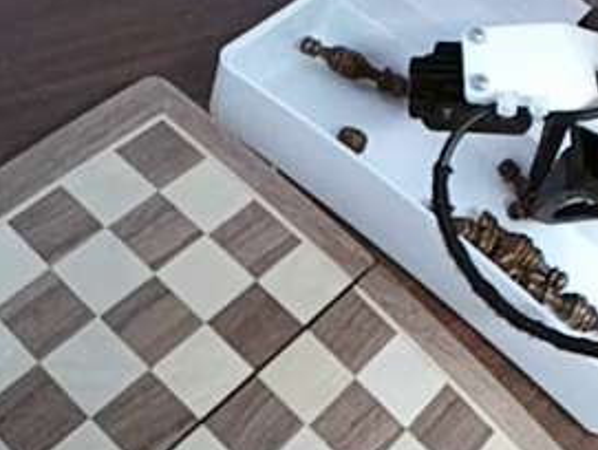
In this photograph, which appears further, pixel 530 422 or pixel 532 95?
pixel 530 422

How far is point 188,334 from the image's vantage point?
11.42 inches

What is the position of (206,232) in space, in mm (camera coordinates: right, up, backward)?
(-40, -3, -319)

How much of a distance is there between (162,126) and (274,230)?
0.07 meters

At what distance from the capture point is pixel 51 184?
313mm

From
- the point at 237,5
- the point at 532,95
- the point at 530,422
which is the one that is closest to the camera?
the point at 532,95

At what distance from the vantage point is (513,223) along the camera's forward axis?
40.4 cm

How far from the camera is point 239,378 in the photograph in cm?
28.5

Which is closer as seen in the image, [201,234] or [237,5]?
[201,234]

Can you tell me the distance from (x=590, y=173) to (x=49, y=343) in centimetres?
23.6

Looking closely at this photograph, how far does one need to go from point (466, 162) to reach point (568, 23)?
0.580ft

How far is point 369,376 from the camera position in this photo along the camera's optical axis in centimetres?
30.2

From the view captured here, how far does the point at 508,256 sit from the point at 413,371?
0.325 feet

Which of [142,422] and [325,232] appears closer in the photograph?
[142,422]

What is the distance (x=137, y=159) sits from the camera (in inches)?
13.09

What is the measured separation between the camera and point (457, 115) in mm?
308

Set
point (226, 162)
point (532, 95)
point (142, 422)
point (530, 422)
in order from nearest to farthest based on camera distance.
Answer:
point (142, 422) → point (532, 95) → point (530, 422) → point (226, 162)

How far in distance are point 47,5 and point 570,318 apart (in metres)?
0.34

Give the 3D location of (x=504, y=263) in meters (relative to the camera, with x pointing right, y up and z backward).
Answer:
(0.105, -0.017, -0.373)

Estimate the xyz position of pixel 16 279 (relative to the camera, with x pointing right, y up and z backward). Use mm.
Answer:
(-113, -20, -283)

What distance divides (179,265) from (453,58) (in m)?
0.15

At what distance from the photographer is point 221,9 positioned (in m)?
0.45

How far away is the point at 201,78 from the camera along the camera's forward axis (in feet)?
1.33
